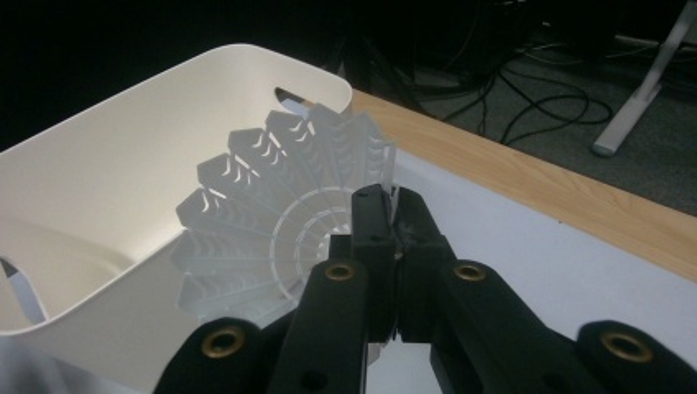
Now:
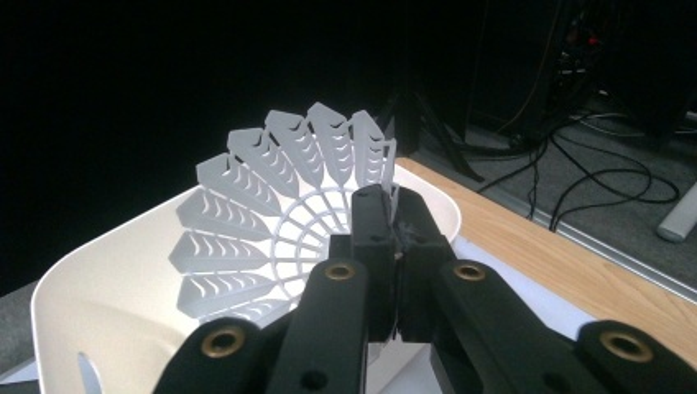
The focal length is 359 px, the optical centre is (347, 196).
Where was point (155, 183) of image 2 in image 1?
hidden
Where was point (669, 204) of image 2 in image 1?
[603, 123]
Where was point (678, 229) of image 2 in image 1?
[609, 144]
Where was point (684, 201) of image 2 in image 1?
[616, 119]
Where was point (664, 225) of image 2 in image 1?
[598, 142]
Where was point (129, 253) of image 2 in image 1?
[44, 169]
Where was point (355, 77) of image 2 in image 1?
[299, 23]
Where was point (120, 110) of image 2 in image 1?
[45, 72]
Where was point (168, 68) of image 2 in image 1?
[91, 22]
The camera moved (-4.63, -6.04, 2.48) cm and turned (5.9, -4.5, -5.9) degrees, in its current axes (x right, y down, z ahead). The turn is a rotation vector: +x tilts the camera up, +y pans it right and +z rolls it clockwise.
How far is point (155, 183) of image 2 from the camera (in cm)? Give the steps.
Match in image 1: hidden, so can't triangulate
Depth by eye ≈ 117.4 cm
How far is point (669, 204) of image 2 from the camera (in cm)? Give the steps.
Match in image 1: (603, 123)
Lens distortion: small
With the camera's turn undone = (603, 123) rotated by (-5.9, 4.5, 5.9) degrees = (649, 187)
Disparity in x = 649 − 669 = -20 px
Pixels from centre = 649 − 347 = 302 px
Depth = (focal length × move right − pixels from centre × move ahead) ÷ disparity = (359 × (-4.63) − 302 × 2.48) ÷ (-20) = (-1662.17 − 748.96) ÷ (-20) = -2411.13 ÷ (-20) = 120.6 cm
